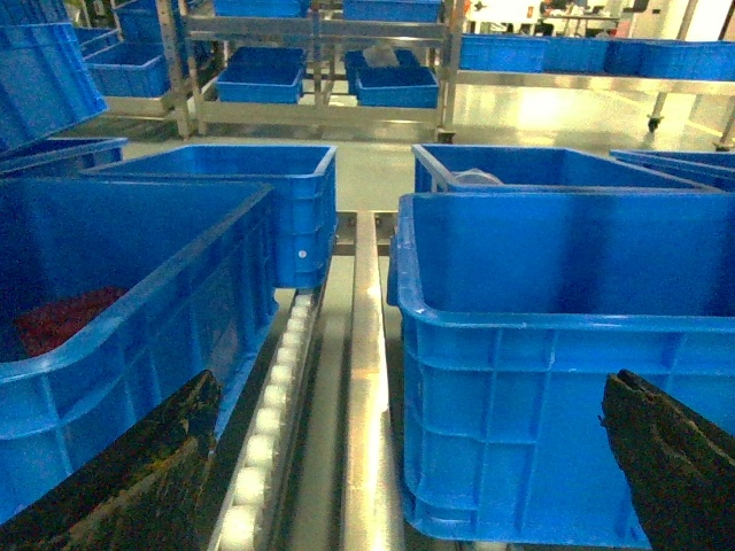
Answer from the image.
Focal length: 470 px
depth of point <578, 367>
In cm, please. A rough figure will do. Don't use digits. -> twenty-five centimetres
Please report how much more distance separates the camera from point <395, 249> than from point <49, 393>. In cm, please. A rough figure will do. Don't use digits. -> nineteen centimetres
What is the depth value of the shelf at <365, 380> in cm? A rough figure will do. Don't use digits. -> forty-six centimetres
